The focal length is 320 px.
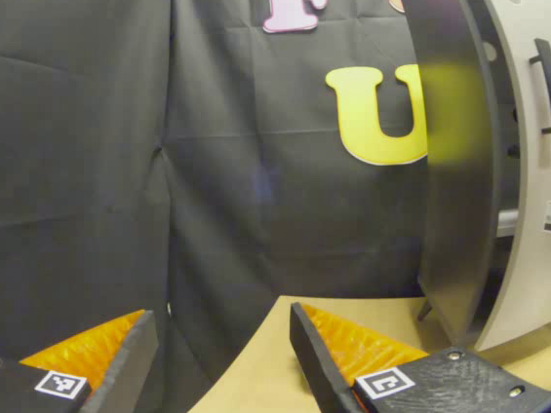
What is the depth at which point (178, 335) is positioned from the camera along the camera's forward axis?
1072 millimetres

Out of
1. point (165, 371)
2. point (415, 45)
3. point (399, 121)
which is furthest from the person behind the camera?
point (165, 371)

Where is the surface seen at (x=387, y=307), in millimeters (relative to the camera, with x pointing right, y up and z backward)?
(330, -339, -826)

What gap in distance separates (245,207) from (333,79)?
52.6cm

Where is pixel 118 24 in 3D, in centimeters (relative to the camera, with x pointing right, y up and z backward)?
(-46.2, 61.5, -69.8)

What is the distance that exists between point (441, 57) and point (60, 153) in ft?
2.75

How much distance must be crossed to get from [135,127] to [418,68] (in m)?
0.80

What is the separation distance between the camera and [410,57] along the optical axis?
0.80m

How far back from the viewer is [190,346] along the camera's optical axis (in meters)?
1.12

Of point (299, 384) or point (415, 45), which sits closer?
point (299, 384)

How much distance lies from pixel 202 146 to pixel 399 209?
65.0 centimetres

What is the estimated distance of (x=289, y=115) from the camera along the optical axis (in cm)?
90.6

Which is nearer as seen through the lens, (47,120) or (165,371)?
(47,120)

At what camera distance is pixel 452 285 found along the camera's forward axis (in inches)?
19.60

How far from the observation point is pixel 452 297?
490mm

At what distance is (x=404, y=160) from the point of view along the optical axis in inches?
32.35

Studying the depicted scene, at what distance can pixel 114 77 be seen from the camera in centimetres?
71.9

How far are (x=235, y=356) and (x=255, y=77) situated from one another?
116.8cm

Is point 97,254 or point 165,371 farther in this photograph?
point 165,371

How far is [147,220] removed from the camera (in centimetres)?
88.2

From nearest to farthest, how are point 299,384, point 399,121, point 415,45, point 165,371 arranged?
1. point 299,384
2. point 415,45
3. point 399,121
4. point 165,371

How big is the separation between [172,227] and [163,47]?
735 mm

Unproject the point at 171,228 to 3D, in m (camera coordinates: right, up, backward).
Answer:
(-0.349, -0.092, -1.015)
